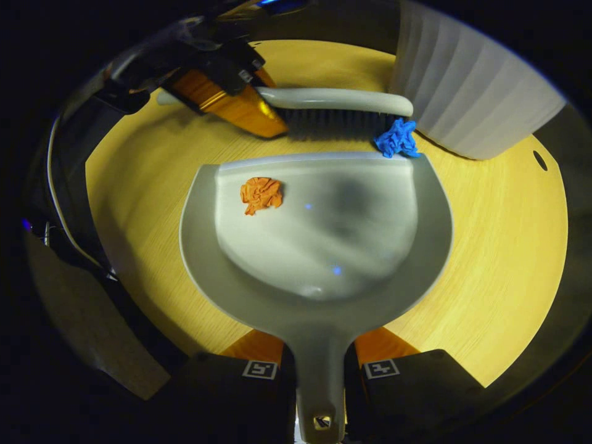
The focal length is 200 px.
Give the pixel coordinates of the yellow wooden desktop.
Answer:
[507,246]

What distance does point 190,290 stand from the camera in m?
0.177

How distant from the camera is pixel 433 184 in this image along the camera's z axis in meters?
0.135

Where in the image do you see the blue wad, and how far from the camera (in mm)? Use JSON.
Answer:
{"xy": [396, 138], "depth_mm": 149}

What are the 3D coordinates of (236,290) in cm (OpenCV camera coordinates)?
(-4.7, 6.0, 14.0)

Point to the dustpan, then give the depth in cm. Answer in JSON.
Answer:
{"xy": [316, 246], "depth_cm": 16.2}

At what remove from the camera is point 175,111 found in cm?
27.8

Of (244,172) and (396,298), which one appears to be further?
(244,172)

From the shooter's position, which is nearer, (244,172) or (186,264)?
(186,264)

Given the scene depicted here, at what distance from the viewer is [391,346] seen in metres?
0.077

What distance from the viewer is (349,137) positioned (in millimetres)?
191

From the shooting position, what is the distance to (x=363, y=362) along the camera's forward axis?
0.068 m

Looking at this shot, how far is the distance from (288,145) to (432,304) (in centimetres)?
23.8

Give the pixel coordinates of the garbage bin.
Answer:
[470, 93]

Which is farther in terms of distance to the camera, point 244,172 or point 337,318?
point 244,172

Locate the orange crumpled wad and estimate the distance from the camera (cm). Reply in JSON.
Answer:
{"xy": [261, 194], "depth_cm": 17.0}

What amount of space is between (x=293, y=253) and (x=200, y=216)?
0.297 feet

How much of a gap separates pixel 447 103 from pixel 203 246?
0.876ft

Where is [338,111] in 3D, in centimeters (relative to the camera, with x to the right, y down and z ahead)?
(3.8, -12.2, 16.1)

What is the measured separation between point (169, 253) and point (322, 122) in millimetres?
235

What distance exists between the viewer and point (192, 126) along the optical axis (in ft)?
0.807

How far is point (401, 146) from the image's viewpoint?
15.3cm
